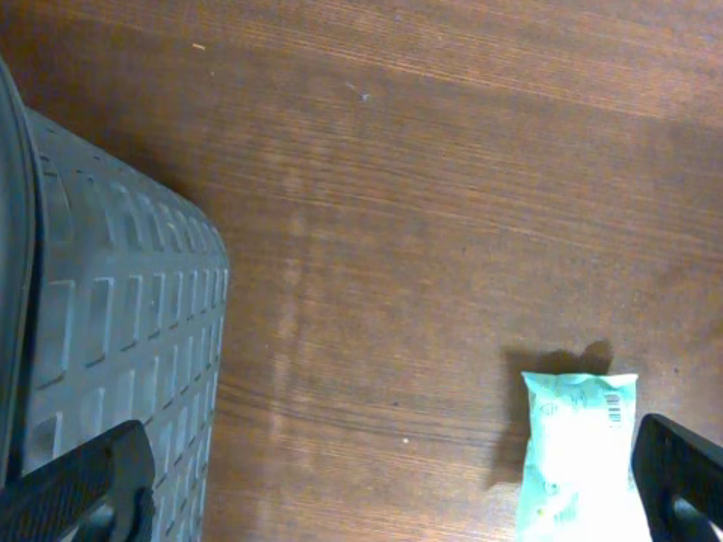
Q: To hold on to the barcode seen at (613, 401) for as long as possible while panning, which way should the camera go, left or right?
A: right
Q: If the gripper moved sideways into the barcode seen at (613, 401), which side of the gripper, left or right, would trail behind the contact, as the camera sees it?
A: left
